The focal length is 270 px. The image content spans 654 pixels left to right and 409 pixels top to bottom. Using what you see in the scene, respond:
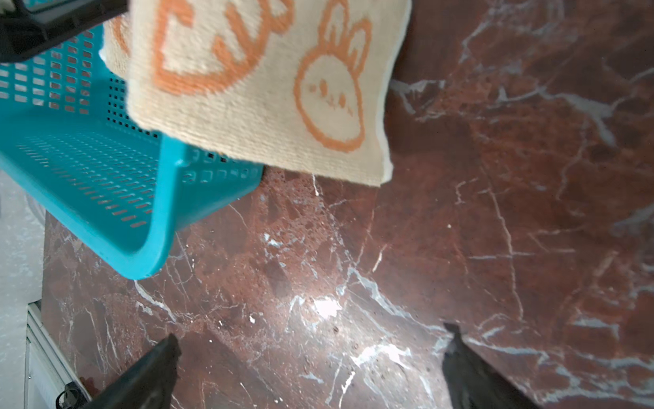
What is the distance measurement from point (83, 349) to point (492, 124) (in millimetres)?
595

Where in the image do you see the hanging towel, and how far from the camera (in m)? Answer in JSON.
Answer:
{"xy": [265, 82], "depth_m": 0.090}

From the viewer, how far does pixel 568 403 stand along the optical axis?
144 millimetres

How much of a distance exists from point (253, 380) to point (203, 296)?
0.285 ft

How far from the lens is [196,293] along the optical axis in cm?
26.6

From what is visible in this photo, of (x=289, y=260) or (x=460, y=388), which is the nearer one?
(x=460, y=388)

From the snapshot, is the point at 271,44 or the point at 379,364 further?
the point at 379,364

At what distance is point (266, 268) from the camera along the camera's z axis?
22.4cm

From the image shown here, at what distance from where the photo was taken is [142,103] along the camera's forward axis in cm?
7.7

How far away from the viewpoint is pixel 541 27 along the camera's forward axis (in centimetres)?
13.7

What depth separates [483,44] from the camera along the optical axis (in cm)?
14.7

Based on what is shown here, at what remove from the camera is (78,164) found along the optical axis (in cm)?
19.7

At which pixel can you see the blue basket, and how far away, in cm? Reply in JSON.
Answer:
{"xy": [80, 173], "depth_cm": 18.6}

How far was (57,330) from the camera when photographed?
1.471ft

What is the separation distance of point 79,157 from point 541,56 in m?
0.321

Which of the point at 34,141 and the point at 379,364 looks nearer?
the point at 379,364

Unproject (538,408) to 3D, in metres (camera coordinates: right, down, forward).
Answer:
(0.050, 0.045, 0.068)

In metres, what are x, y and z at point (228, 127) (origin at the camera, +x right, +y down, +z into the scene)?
(-0.033, -0.024, 0.086)

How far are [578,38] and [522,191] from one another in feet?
0.228
